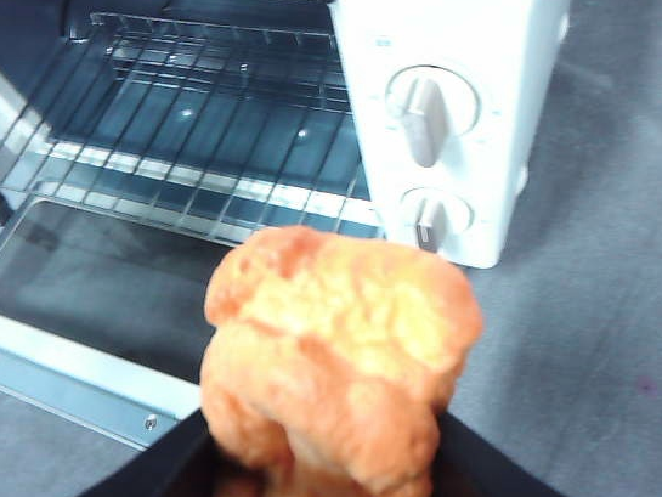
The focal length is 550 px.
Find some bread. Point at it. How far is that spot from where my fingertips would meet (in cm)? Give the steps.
Where the fingertips would meet: pixel (321, 408), depth ≈ 12.3 cm
Bread: pixel (339, 363), depth ≈ 8.7 cm
Ahead = object depth - fingertip depth = 8.7 - 12.3 = -3.6 cm
Right of the fingertips ≈ 0.3 cm
Down from the fingertips ≈ -1.6 cm
Distance = sqrt(ahead^2 + right^2 + down^2) = sqrt((-3.6)^2 + 0.3^2 + (-1.6)^2) = 4.0 cm
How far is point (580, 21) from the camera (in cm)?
43.2
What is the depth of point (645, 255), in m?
0.332
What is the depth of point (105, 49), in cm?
44.2
